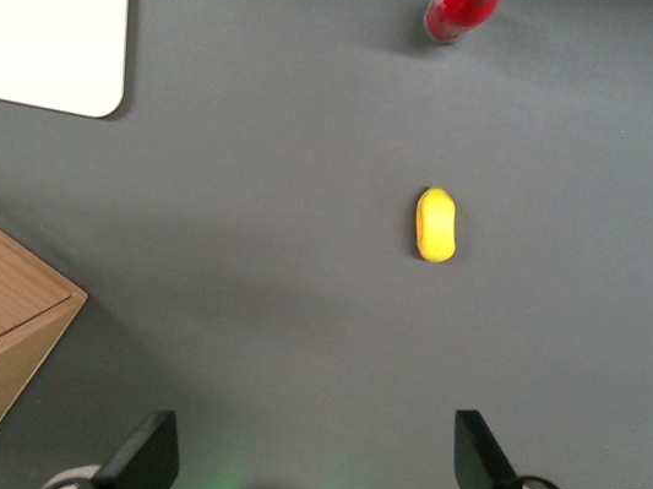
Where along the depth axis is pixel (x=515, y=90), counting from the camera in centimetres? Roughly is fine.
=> 52 centimeters
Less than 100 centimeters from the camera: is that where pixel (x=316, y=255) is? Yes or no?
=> yes
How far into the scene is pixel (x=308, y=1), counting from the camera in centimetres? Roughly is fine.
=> 51 centimeters
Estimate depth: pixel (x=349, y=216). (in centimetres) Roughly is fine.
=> 57 centimeters
